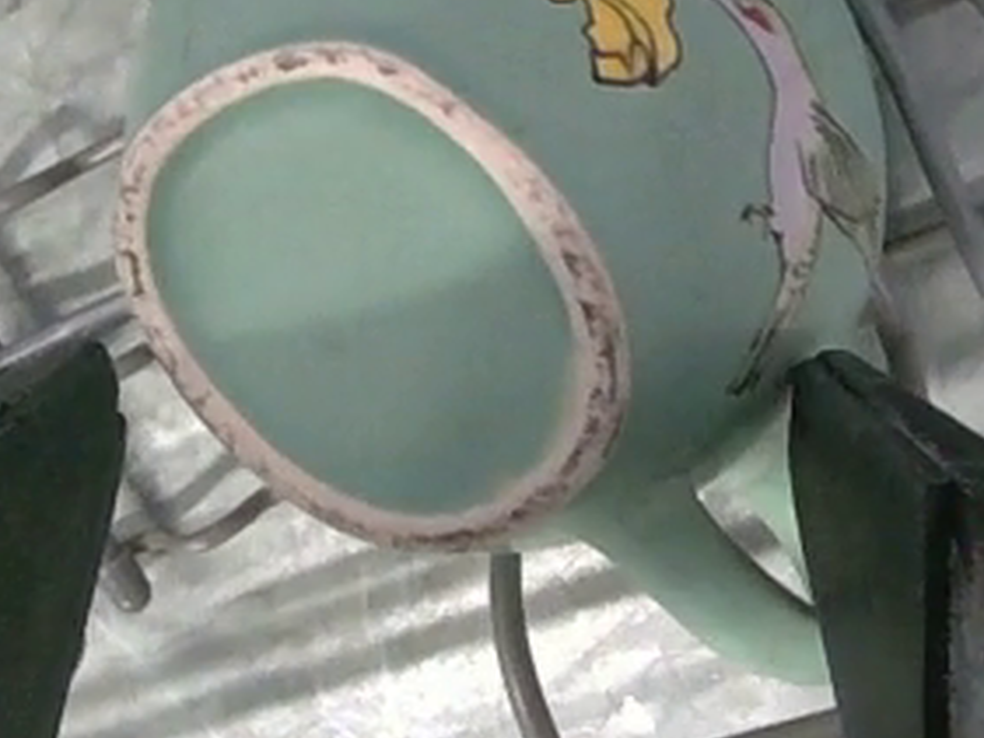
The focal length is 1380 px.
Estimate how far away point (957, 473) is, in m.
0.104
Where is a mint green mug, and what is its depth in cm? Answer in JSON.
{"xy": [506, 145], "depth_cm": 10.4}
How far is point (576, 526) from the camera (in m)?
0.122
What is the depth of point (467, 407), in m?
0.112
